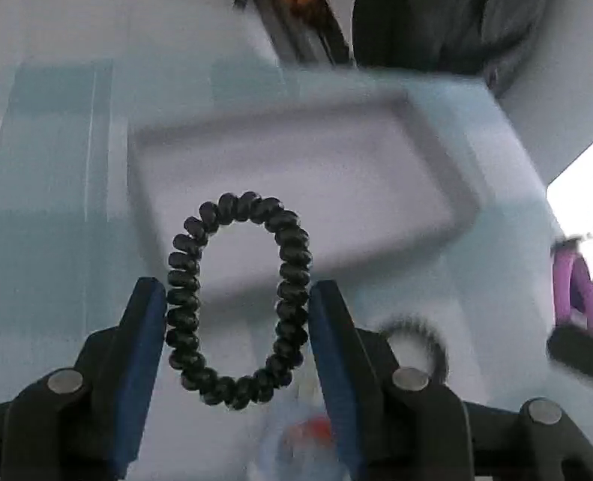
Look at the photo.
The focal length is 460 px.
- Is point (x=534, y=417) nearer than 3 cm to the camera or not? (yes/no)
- no
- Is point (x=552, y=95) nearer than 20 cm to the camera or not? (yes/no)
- no
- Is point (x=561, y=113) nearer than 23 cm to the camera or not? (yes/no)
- no
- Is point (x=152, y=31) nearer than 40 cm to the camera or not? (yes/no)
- no
